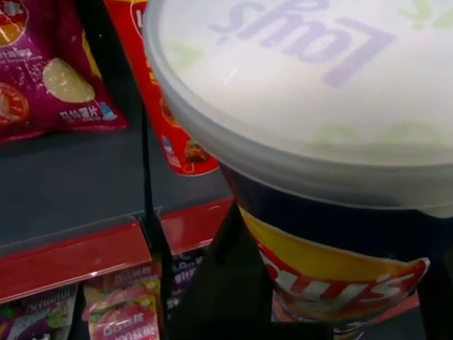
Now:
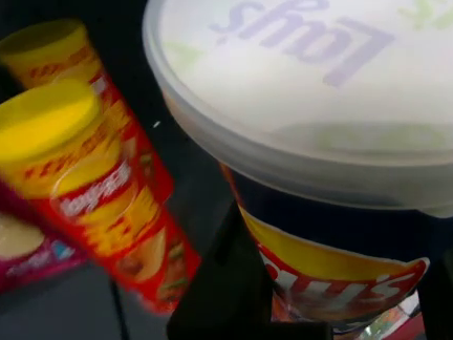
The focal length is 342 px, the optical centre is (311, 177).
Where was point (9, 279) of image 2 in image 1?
[58, 125]
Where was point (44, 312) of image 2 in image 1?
[81, 158]
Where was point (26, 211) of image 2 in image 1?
[85, 70]
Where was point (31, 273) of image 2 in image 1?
[77, 125]
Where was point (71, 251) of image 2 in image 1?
[114, 117]
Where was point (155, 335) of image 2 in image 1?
[174, 190]
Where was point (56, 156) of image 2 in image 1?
out of view
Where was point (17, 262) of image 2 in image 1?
[68, 110]
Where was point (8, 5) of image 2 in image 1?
out of view
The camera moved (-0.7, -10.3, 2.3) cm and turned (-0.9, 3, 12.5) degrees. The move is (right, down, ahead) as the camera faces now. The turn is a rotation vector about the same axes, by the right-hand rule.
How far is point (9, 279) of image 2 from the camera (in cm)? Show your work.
Match in image 1: (58, 125)
Lens distortion: small
Corrected for the turn = (58, 125) rotated by (0.9, -3, -12.5) degrees = (23, 178)
Shift in y = 178 − 279 = -101 px
Pixels from centre = 178 − 177 = 1 px
Depth = (focal length × move down − pixels from centre × move ahead) / shift = (342 × (-10.3) − 1 × 2.3) / (-101) = (-3522.6 − 2.3) / (-101) = -3524.9 / (-101) = 34.9 cm
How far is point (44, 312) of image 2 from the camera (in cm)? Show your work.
Match in image 1: (81, 158)
Lens distortion: small
Corrected for the turn = (81, 158) rotated by (0.9, -3, -12.5) degrees = (55, 206)
Shift in y = 206 − 312 = -106 px
Pixels from centre = 206 − 177 = 29 px
Depth = (focal length × move down − pixels from centre × move ahead) / shift = (342 × (-10.3) − 29 × 2.3) / (-106) = (-3522.6 − 66.7) / (-106) = -3589.3 / (-106) = 33.9 cm
